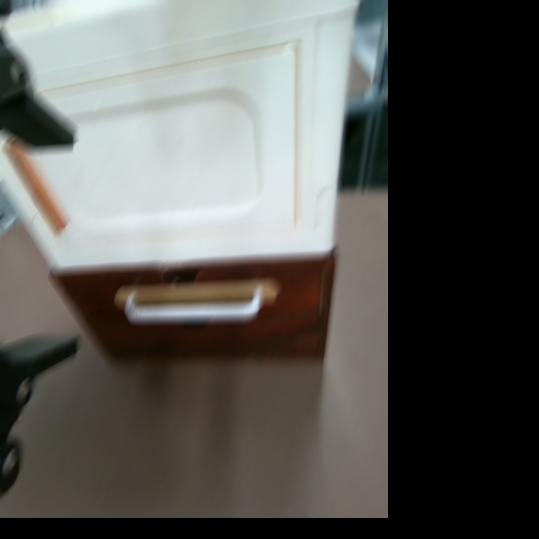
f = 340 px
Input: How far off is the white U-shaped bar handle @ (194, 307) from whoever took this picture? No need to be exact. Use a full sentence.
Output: The white U-shaped bar handle @ (194, 307) lies at roughly 16 in from the camera.
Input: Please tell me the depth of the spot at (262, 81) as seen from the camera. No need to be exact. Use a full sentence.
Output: The spot at (262, 81) appears at a camera distance of 10 in.
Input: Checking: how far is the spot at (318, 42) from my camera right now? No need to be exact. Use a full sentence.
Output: From where the picture was taken, the spot at (318, 42) is about 9 in away.
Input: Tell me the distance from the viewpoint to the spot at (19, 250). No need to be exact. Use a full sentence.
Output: Relative to the camera, the spot at (19, 250) sits at a depth of 35 in.
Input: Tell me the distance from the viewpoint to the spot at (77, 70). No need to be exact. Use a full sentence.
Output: Relative to the camera, the spot at (77, 70) sits at a depth of 11 in.
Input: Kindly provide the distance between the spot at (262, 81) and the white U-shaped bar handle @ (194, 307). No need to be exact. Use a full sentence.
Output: The estimated distance from the white U-shaped bar handle @ (194, 307) to the spot at (262, 81) is 10 in.
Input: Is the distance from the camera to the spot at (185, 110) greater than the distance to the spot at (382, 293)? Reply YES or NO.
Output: NO
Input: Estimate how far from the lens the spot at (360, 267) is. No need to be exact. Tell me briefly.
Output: The spot at (360, 267) is at a depth of 23 in.
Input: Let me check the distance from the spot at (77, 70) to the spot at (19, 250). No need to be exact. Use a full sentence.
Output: From the spot at (77, 70) to the spot at (19, 250) it is 29 in.
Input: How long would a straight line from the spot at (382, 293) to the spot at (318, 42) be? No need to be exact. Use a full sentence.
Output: The distance separating the spot at (382, 293) and the spot at (318, 42) is roughly 17 in.
